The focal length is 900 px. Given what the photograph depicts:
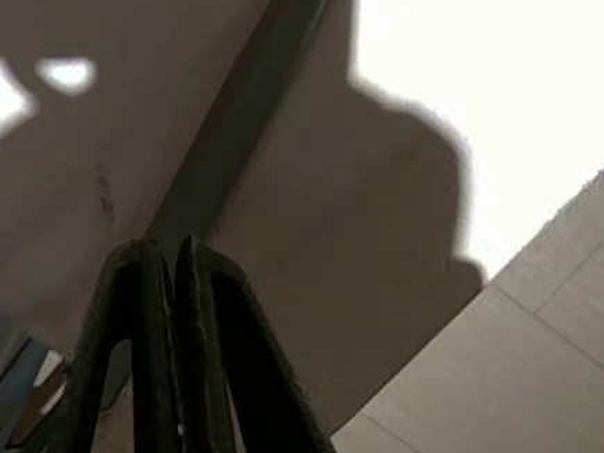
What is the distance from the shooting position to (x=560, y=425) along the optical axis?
106.5cm

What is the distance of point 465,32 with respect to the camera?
6.84 inches

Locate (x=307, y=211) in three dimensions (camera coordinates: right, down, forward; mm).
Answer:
(0, -3, 179)

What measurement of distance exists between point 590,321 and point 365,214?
2.973 ft

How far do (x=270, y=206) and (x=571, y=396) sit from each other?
94.6 cm

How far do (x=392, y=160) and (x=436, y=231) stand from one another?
17mm

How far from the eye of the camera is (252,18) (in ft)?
0.549

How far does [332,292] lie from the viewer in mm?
184

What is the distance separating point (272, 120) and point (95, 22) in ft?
0.122

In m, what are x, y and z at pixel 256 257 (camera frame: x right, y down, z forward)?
(-0.010, 0.006, 0.180)

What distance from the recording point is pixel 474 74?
176 mm

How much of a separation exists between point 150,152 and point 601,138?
0.082m

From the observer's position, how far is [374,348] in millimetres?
188

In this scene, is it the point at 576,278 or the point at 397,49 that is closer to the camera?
the point at 397,49

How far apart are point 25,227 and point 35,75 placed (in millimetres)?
29

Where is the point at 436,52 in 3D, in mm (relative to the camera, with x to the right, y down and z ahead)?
(23, -31, 174)

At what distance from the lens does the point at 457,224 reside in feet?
0.602

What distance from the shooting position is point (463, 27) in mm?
173

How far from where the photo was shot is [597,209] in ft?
3.288

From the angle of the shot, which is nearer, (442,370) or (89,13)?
(89,13)
